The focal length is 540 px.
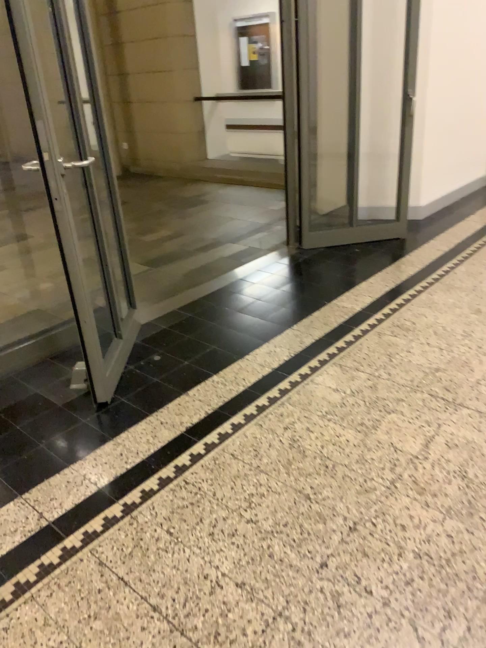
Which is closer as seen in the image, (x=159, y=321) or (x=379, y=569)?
(x=379, y=569)

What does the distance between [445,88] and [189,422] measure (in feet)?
11.8

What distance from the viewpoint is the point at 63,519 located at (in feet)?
5.99

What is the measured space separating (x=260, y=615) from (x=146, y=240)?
143 inches

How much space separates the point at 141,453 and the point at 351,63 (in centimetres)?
360

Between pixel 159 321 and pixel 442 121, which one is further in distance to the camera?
pixel 442 121

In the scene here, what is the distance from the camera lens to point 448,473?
6.22 ft

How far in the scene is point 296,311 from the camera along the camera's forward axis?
10.4ft

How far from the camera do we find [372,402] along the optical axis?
90.9 inches

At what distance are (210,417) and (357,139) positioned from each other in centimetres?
307

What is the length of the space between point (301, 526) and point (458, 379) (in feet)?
3.62

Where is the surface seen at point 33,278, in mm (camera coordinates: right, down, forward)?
(-1561, -288, 4031)

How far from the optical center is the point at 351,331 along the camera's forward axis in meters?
2.90

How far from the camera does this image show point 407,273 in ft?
11.7

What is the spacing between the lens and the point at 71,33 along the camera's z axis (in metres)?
2.21

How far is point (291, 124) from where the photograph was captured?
3.87 m

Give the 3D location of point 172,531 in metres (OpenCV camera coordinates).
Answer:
(-0.23, 0.69, 1.74)

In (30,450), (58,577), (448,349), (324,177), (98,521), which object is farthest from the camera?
(324,177)

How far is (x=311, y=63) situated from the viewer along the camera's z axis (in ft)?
13.7

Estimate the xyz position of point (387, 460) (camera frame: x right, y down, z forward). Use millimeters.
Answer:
(531, 525, 1970)

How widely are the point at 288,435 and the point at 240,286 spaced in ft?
5.26

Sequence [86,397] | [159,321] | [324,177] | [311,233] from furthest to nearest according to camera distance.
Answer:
1. [324,177]
2. [311,233]
3. [159,321]
4. [86,397]

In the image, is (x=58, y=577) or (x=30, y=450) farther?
(x=30, y=450)
